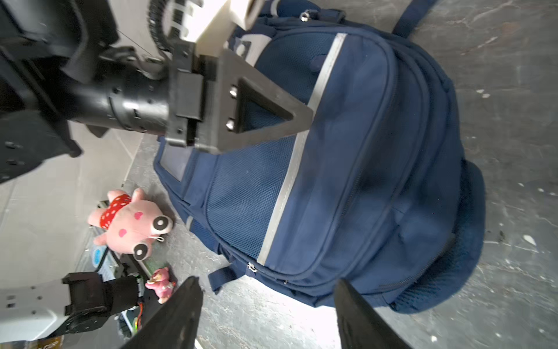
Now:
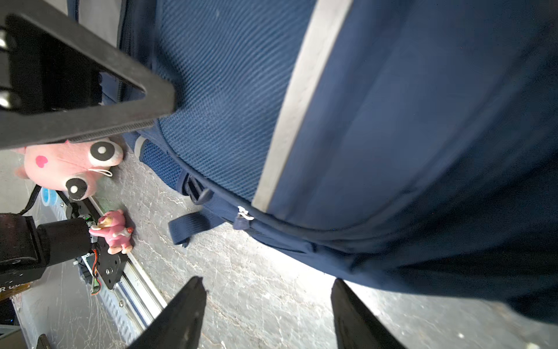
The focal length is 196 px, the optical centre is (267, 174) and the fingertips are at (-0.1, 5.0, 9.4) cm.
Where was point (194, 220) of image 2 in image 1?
[226, 272]
